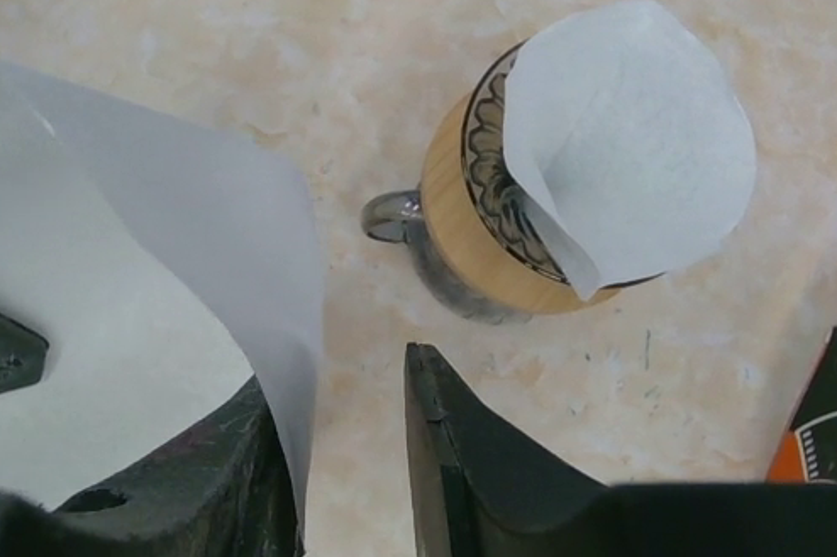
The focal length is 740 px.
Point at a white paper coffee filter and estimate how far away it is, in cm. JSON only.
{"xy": [629, 151], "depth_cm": 32.4}
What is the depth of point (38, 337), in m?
0.165
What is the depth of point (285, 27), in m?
0.465
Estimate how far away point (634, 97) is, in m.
0.312
